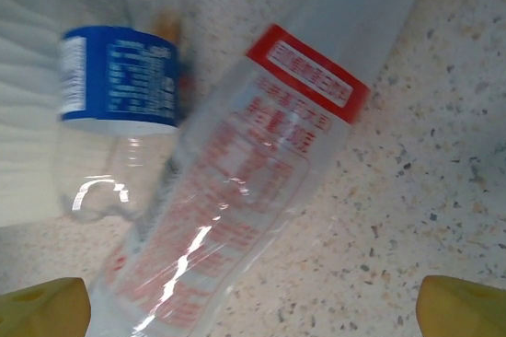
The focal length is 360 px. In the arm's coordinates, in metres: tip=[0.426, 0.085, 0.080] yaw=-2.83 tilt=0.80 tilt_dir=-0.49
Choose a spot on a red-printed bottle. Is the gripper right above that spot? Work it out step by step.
Red-printed bottle: at (247, 168)
Spot straight below the gripper: (347, 258)
Offset right in the picture ≈ -0.013 m
Offset up in the picture ≈ 0.036 m
Picture right, in the arm's axes = (cos(yaw), sin(yaw)) = (cos(-2.83), sin(-2.83)) = (-0.952, -0.307)
Picture up, in the arm's axes = (-sin(yaw), cos(yaw)) = (0.307, -0.952)
Move = offset right · picture right + offset up · picture up = -0.013 · (-0.952, -0.307) + 0.036 · (0.307, -0.952) = (0.023, -0.030) m
New position = tip + move = (0.426, 0.085) + (0.023, -0.030) = (0.449, 0.055) m
Distance to move = √(0.023² + (-0.030)²) = 0.038 m
Lined up (within 0.02 m)? 0.038 ≥ 0.02, so no
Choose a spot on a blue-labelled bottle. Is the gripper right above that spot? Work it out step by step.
Blue-labelled bottle: at (116, 95)
Spot straight below the gripper: (347, 258)
Offset right in the picture ≈ -0.083 m
Offset up in the picture ≈ 0.071 m
Picture right, in the arm's axes = (cos(yaw), sin(yaw)) = (cos(-2.83), sin(-2.83)) = (-0.952, -0.307)
Picture up, in the arm's axes = (-sin(yaw), cos(yaw)) = (0.307, -0.952)
Move = offset right · picture right + offset up · picture up = -0.083 · (-0.952, -0.307) + 0.071 · (0.307, -0.952) = (0.101, -0.042) m
New position = tip + move = (0.426, 0.085) + (0.101, -0.042) = (0.527, 0.043) m
Distance to move = √(0.101² + (-0.042)²) = 0.109 m
Lined up (within 0.02 m)? 0.109 ≥ 0.02, so no
